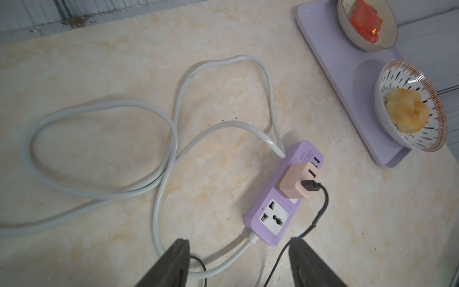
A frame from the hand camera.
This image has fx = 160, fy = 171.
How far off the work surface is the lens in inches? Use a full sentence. The camera is 9.2 inches above the work surface.
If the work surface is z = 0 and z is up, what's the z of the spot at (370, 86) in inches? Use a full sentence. Relative to the work surface, the height of the spot at (370, 86) is 0.6 inches.
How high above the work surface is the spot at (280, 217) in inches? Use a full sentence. The spot at (280, 217) is 1.0 inches above the work surface.
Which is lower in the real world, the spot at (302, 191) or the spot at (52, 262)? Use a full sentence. Of the spot at (302, 191) and the spot at (52, 262), the spot at (52, 262) is lower.
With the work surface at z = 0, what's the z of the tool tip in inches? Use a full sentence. The fingertips are 5.2 inches off the work surface.
